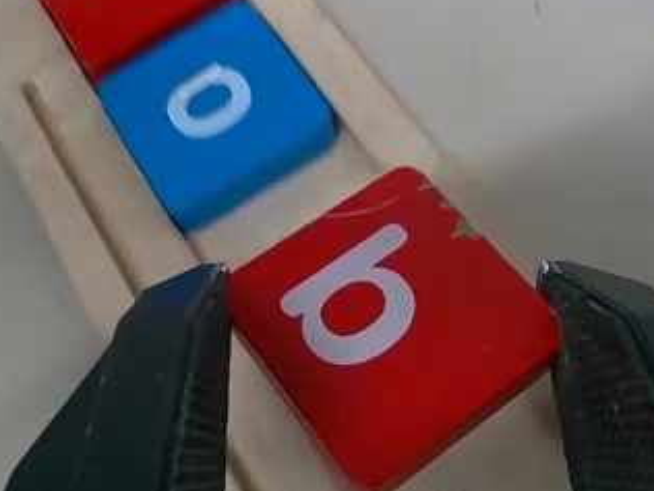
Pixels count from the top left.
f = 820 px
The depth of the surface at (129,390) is 75 mm.
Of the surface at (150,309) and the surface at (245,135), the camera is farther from the surface at (245,135).
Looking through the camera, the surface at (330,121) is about 134 mm away.
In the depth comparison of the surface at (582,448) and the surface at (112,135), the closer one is the surface at (582,448).
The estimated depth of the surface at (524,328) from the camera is 100 mm.
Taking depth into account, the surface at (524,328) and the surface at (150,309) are 44 mm apart.
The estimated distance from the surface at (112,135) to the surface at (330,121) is 39 mm.
